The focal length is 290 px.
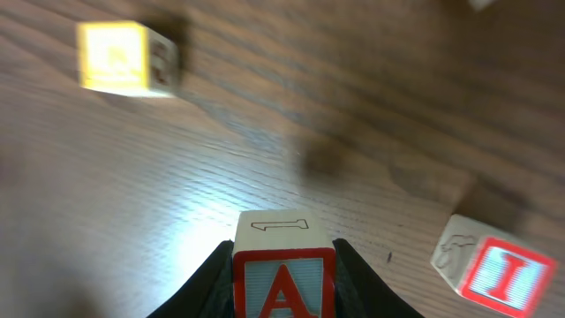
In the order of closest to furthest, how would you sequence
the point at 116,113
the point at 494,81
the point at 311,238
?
the point at 311,238
the point at 494,81
the point at 116,113

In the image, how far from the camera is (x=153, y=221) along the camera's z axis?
0.557ft

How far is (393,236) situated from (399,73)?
8.5cm

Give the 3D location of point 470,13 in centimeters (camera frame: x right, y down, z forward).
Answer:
(9.3, -7.0, 13.8)

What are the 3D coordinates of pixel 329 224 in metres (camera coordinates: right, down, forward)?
(0.027, 0.037, 0.157)

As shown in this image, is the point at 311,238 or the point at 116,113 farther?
the point at 116,113

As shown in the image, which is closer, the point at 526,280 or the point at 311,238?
the point at 311,238

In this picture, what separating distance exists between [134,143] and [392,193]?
0.147m

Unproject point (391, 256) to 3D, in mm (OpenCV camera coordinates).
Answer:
(61, 54, 155)

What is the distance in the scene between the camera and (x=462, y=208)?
0.148 metres

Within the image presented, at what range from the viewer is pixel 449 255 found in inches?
5.39

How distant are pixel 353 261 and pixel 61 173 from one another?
7.19 inches

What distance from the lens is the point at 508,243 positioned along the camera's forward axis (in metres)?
0.119

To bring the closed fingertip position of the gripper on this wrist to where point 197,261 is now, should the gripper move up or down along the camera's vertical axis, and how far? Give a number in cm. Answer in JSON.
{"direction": "down", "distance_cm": 2.6}

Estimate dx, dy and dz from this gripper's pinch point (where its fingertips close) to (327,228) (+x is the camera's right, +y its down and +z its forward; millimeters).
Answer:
(27, 4, 63)

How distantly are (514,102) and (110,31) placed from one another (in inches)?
7.70

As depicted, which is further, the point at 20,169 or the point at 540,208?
the point at 20,169

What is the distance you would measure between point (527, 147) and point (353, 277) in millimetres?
133

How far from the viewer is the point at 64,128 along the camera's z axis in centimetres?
17.0

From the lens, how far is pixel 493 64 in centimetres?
13.9

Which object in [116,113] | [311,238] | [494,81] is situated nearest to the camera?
[311,238]

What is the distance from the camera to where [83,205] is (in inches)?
6.85

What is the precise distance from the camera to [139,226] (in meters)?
0.171

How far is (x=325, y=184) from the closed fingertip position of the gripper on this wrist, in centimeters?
6.9

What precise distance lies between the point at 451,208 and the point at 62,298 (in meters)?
0.241

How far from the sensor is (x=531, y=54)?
137 mm

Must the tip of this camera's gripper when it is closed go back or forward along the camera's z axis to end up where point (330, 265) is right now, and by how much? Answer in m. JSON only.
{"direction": "back", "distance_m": 0.018}
